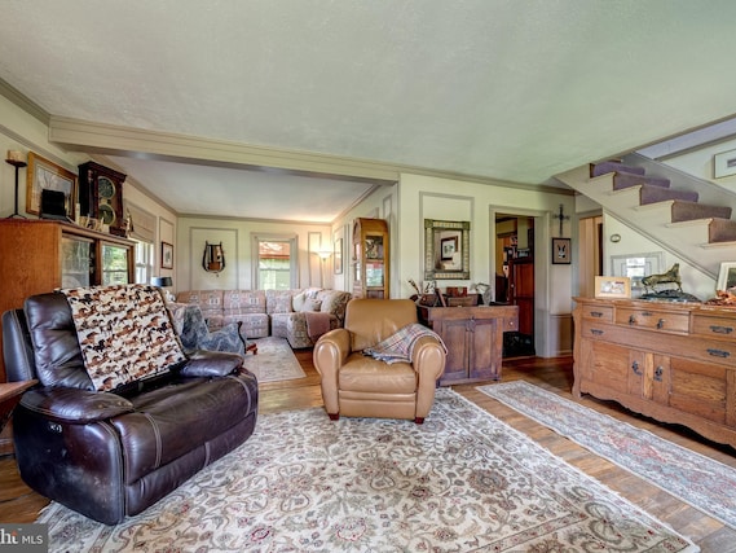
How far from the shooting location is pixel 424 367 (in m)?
2.34

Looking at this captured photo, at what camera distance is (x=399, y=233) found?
3733mm

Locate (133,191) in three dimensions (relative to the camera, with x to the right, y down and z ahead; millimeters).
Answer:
(-3312, -1210, 4354)

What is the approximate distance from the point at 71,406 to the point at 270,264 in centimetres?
583

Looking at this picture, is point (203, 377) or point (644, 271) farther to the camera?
point (644, 271)

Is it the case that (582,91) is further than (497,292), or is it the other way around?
(497,292)

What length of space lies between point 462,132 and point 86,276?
3566 mm

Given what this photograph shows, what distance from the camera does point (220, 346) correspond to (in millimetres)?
3748

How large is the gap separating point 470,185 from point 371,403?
10.0 ft

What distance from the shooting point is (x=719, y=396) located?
1.98 metres

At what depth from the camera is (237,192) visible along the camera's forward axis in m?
4.80

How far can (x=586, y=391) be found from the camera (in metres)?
2.86

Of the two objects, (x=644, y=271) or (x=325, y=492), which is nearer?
(x=325, y=492)

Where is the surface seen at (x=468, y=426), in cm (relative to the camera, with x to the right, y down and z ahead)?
(79, 117, 235)

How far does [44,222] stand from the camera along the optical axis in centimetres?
215

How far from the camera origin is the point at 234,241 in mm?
6813

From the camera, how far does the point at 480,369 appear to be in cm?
335

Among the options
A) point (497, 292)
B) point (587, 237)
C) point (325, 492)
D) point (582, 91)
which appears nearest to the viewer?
point (325, 492)

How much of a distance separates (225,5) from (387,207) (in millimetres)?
2824

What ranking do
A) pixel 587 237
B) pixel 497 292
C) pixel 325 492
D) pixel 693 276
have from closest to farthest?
pixel 325 492
pixel 693 276
pixel 587 237
pixel 497 292

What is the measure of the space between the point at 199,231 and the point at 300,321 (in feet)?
11.0

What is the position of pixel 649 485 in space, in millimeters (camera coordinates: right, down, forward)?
(1575, 1162, 1670)

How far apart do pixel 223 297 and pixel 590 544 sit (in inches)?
246
